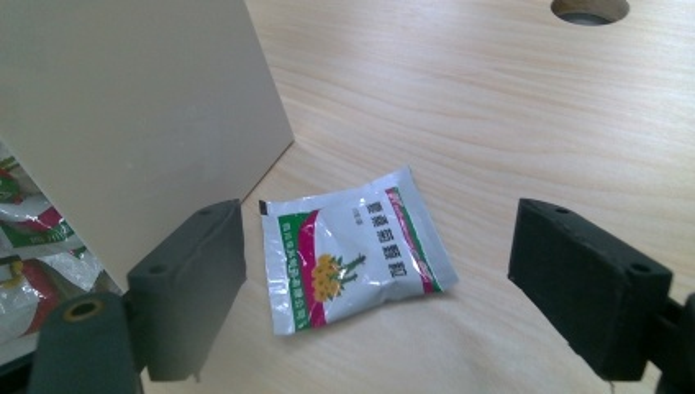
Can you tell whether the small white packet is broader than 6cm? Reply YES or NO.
YES.
